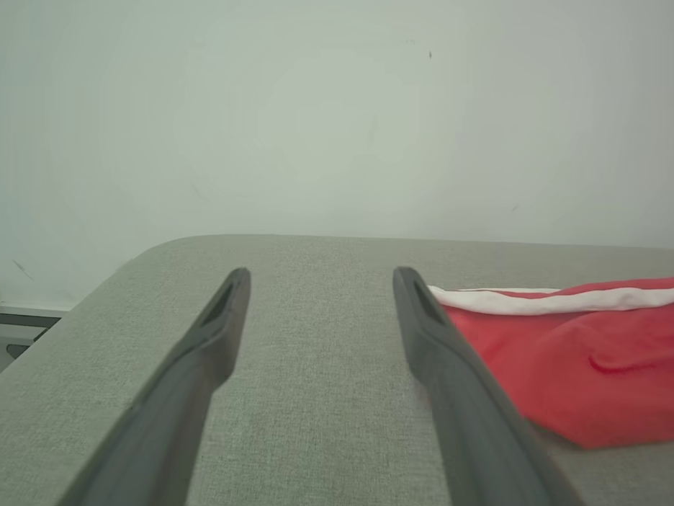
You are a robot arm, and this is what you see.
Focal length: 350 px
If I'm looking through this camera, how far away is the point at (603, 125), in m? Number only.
0.612
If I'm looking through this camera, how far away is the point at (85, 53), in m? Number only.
0.576
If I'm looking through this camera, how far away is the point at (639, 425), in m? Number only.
0.215
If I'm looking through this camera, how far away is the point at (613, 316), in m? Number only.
0.292
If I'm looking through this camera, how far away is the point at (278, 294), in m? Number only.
0.362
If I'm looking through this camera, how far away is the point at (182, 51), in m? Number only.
0.579
